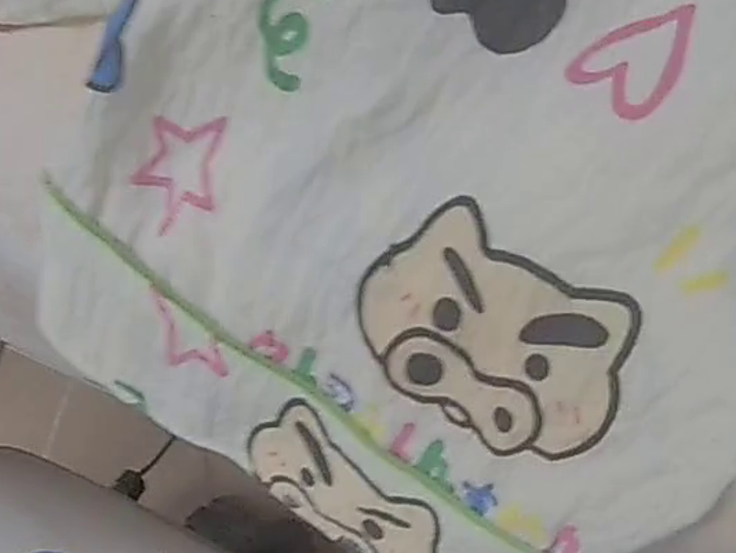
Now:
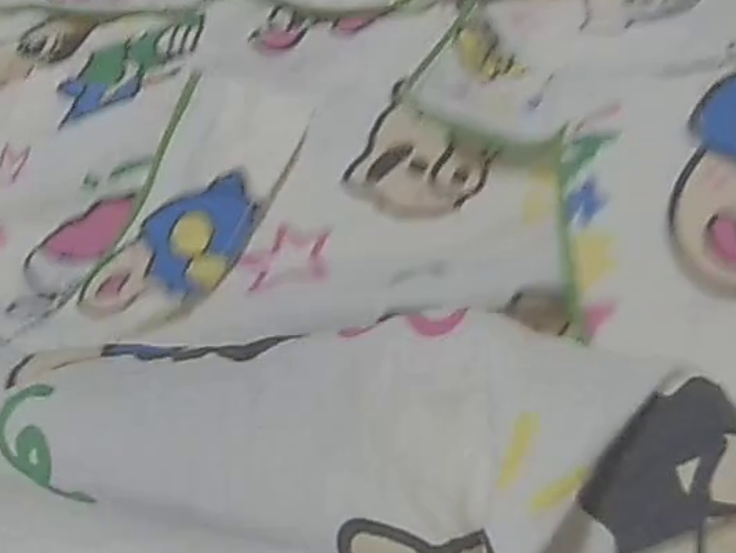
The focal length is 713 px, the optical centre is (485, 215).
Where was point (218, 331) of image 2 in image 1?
out of view
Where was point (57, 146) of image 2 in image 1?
out of view
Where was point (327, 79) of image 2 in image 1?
out of view
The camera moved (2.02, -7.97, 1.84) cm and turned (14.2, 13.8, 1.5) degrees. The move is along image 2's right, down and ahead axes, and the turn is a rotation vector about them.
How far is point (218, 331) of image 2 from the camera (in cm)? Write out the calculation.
Match in image 1: out of view, so can't triangulate
Estimated depth: about 15.5 cm
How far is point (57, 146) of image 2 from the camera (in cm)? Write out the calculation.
Match in image 1: out of view, so can't triangulate
Estimated depth: about 19.4 cm
